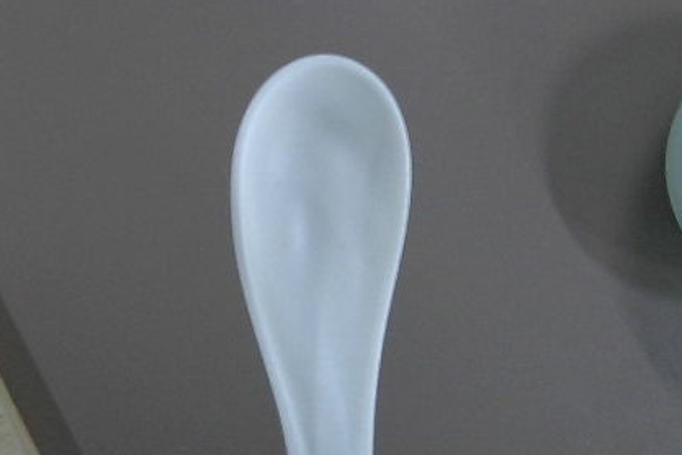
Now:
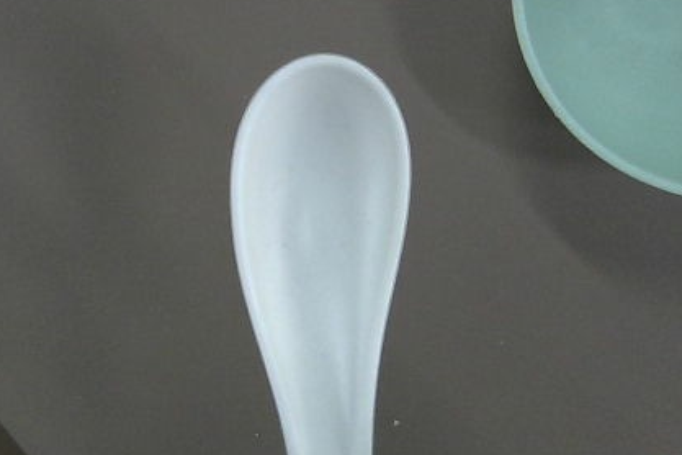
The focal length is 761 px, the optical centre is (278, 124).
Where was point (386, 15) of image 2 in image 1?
[539, 145]
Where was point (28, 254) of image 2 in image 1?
[173, 292]
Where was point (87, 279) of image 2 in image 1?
[229, 327]
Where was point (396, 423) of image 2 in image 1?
out of view
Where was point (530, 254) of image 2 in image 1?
[628, 367]
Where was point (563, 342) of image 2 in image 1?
[647, 450]
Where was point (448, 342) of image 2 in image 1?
[554, 438]
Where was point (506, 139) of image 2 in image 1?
[619, 266]
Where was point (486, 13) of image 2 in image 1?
[614, 162]
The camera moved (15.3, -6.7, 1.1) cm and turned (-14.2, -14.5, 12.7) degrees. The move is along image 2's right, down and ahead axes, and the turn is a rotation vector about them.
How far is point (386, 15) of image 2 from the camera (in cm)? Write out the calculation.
Same point in image 1: (539, 145)
Lens distortion: small
Without the rotation = (539, 145) rotated by (14.2, 14.5, -12.7) degrees = (770, -149)
Parallax in x = 770 - 386 = 384 px
Pixels from centre = 770 - 278 = 492 px
Depth = (focal length * move right - pixels from centre * move ahead) / parallax = (761 * 15.3 - 492 * 1.1) / 384 = (11643.3 - 541.2) / 384 = 11102.1 / 384 = 28.9 cm
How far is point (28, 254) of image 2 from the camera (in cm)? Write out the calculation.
Same point in image 1: (173, 292)
Lens distortion: small
Without the rotation = (173, 292) rotated by (14.2, 14.5, -12.7) degrees = (384, 99)
Parallax in x = 384 - 28 = 356 px
Pixels from centre = 384 - 278 = 106 px
Depth = (focal length * move right - pixels from centre * move ahead) / parallax = (761 * 15.3 - 106 * 1.1) / 356 = (11643.3 - 116.6) / 356 = 11526.7 / 356 = 32.4 cm
